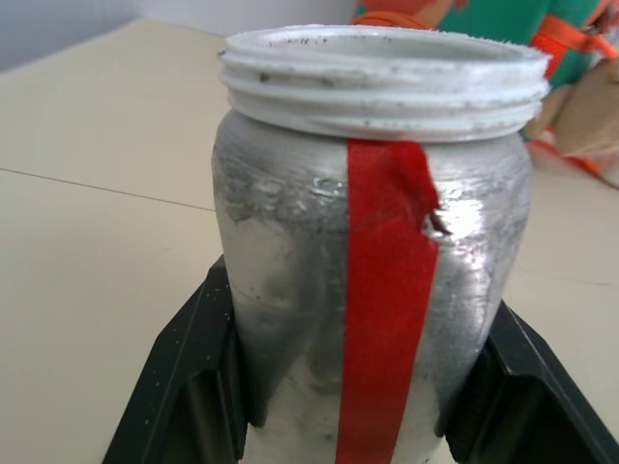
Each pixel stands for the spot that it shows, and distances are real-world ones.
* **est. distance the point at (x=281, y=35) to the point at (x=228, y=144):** 29mm
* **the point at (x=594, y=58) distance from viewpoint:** 311mm
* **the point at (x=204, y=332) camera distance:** 63mm
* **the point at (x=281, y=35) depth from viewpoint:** 71mm
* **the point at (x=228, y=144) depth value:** 58mm
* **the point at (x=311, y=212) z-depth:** 52mm
